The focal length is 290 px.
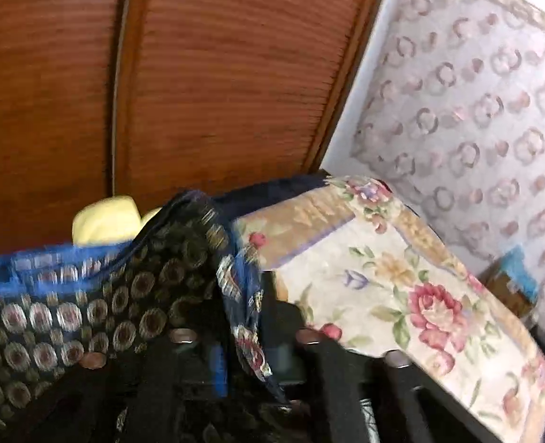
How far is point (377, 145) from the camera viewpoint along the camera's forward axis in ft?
3.783

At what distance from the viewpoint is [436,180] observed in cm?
100.6

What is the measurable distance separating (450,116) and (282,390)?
1.142 meters

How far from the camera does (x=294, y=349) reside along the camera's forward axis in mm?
72

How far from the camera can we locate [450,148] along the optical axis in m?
0.940

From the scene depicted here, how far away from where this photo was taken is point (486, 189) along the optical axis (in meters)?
0.866

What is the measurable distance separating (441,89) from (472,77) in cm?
14.0

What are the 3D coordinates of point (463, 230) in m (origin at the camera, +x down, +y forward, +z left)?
(0.042, 0.958, -0.715)

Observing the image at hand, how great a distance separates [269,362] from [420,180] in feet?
3.781

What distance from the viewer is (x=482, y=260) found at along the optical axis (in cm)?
91.2

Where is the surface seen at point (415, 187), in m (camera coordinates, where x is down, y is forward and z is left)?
(-0.123, 1.077, -0.556)

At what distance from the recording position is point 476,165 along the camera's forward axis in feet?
2.882

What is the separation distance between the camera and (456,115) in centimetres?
89.2
